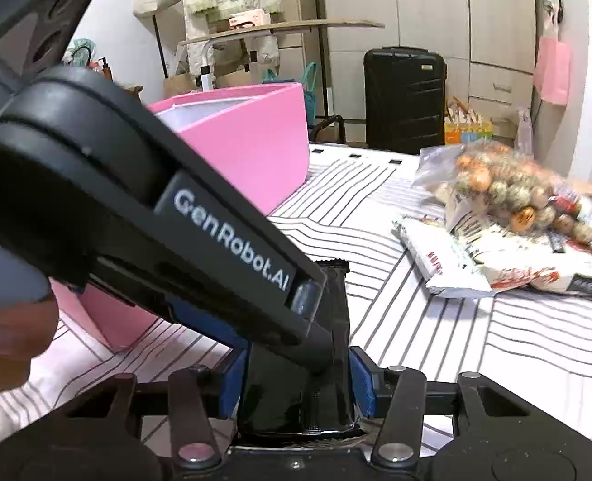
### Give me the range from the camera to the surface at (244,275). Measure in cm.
7.3

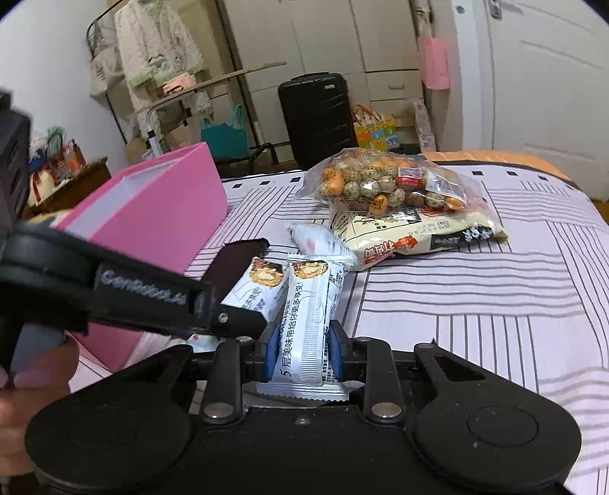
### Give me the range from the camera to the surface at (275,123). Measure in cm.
153.2

